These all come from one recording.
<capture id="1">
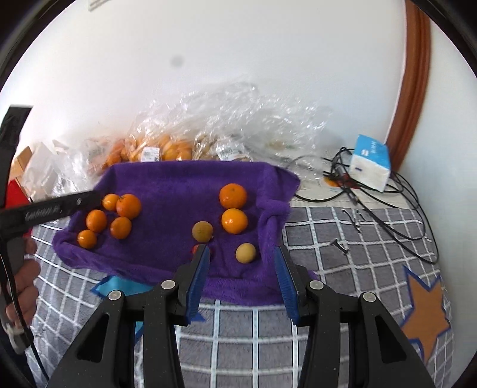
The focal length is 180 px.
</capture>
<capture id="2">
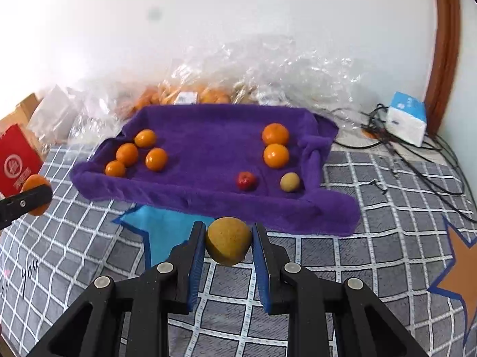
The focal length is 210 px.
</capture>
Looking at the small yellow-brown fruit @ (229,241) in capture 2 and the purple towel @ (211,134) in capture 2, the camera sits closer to the small yellow-brown fruit.
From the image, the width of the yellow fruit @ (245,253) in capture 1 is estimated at 2.5 centimeters.
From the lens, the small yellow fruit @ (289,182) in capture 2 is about 24.0 centimeters away.
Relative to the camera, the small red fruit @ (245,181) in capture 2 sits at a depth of 25.0 centimeters.
